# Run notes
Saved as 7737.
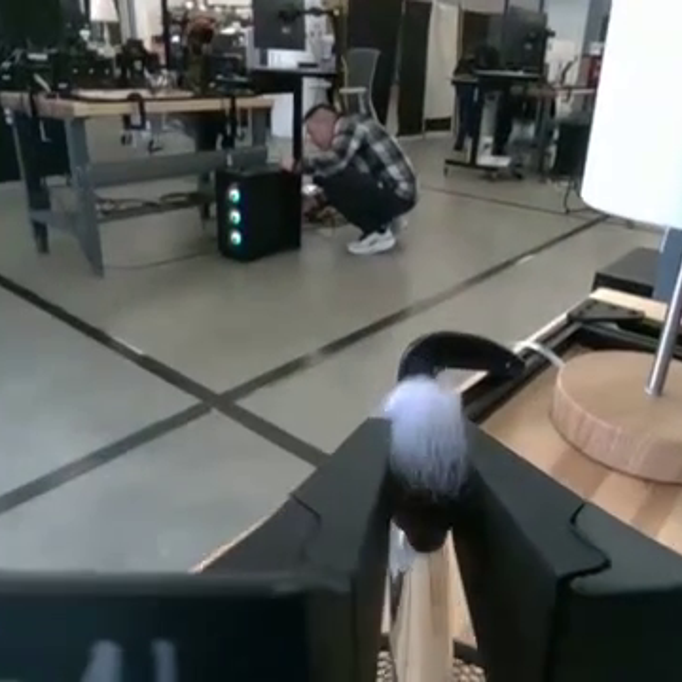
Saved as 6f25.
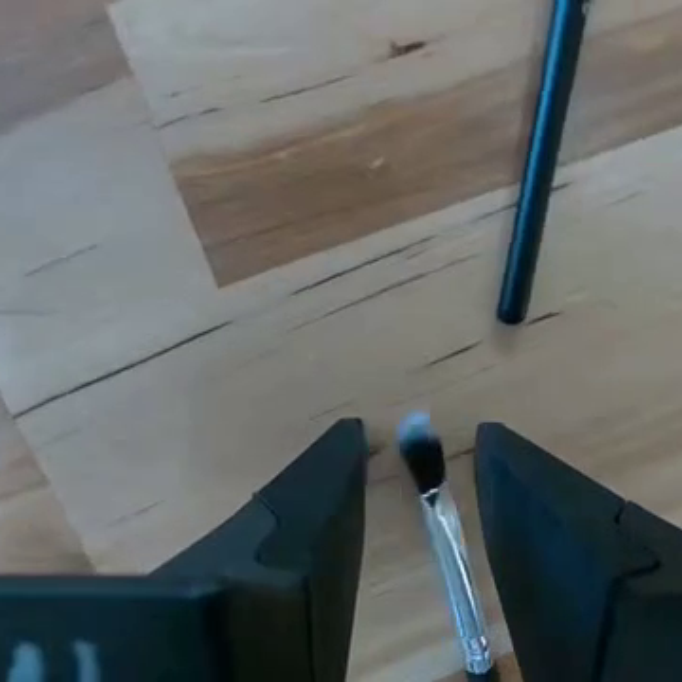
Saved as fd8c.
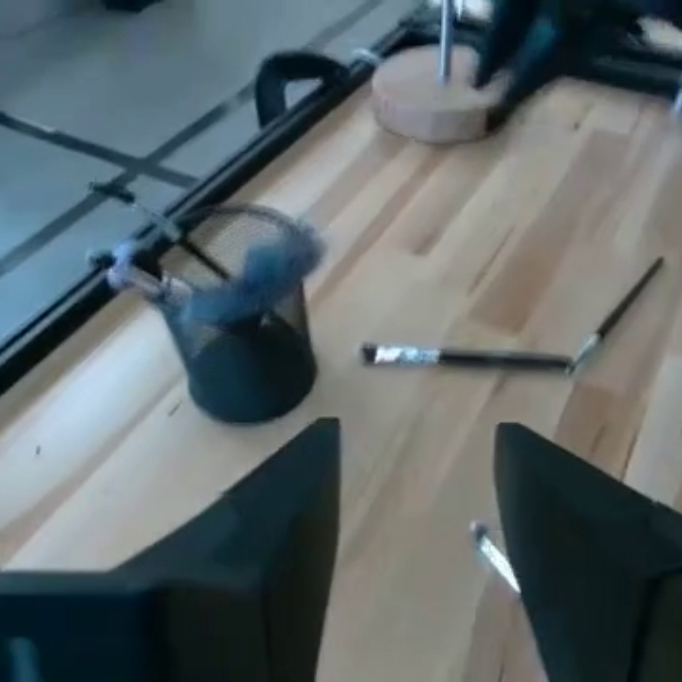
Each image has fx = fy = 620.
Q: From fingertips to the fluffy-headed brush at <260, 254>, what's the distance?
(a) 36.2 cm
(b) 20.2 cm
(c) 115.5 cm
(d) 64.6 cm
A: (b)
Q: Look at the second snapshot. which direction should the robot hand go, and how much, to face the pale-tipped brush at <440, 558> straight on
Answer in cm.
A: Right by 0.2 cm, down by 1.7 cm.
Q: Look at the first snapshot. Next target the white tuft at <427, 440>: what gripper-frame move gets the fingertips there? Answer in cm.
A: Left by 0.2 cm, up by 0.8 cm, back by 0.9 cm.
